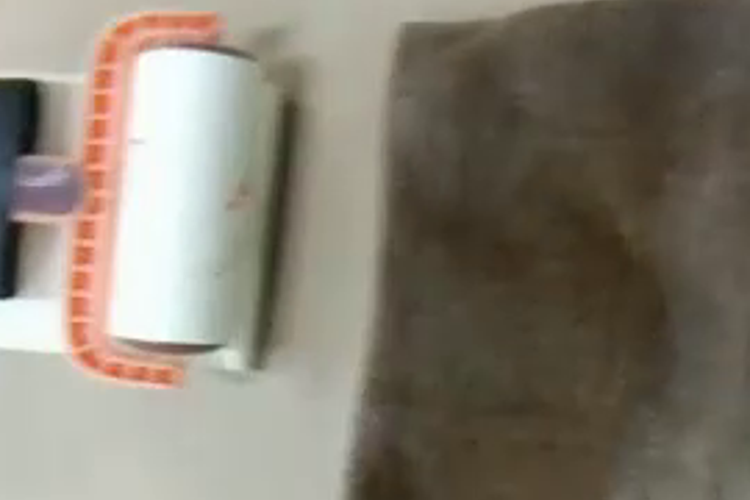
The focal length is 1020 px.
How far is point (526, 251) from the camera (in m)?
0.270
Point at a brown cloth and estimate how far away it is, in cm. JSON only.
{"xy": [631, 387], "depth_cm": 24.1}
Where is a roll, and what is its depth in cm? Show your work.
Pixel: (193, 204)
Endpoints: (176, 350), (207, 49)
Apparent size = sqrt((207 - 176)^2 + (350 - 49)^2) = 303 px
True size ≈ 10.5 cm
Distance from the camera = focal length * true size / apparent size = 1020 * 10.5 / 303 = 35.3 cm
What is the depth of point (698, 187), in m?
0.224
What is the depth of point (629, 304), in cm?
24.3
